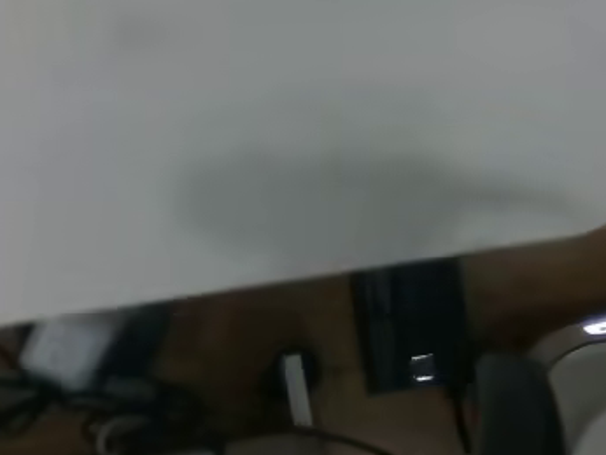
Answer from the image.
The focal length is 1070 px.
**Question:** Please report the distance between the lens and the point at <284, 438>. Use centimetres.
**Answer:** The depth is 123.9 centimetres.

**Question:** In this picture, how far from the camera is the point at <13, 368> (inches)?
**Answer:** 49.6 inches.

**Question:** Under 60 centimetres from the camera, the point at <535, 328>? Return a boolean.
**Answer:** false

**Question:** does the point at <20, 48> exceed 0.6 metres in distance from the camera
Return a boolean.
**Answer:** false

